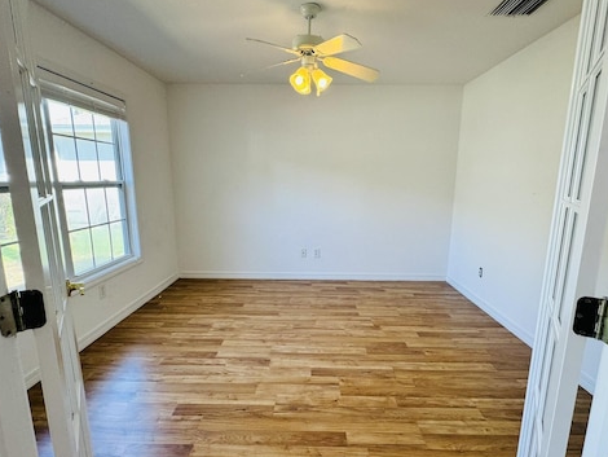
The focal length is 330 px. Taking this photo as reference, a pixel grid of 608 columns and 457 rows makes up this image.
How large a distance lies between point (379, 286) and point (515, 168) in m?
2.00

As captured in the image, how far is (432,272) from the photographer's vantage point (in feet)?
14.4

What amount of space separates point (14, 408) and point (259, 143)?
3895 millimetres

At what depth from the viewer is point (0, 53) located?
2.20 feet

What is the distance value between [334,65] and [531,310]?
2549mm

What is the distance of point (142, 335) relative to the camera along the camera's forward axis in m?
2.86

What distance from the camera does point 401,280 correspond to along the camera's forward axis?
4.41 metres

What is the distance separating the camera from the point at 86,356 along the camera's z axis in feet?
8.27

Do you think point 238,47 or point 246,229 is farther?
point 246,229

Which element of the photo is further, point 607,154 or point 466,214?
point 466,214

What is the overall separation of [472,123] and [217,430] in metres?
3.89

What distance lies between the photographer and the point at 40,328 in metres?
0.74

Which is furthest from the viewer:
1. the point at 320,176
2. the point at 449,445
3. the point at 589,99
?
the point at 320,176

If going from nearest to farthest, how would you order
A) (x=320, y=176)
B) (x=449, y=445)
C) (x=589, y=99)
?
1. (x=589, y=99)
2. (x=449, y=445)
3. (x=320, y=176)

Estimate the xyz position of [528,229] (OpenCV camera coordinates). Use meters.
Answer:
(1.92, 0.02, 2.76)

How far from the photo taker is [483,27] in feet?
8.15

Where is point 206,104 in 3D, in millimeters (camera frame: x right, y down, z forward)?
(-1206, -1528, 4208)

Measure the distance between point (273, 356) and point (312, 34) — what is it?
94.3 inches

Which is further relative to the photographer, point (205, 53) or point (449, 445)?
point (205, 53)

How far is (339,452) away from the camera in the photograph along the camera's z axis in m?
1.59

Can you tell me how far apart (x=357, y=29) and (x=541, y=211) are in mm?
2029

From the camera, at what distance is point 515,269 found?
294cm

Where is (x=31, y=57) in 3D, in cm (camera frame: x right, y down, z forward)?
(-81, -50, 103)
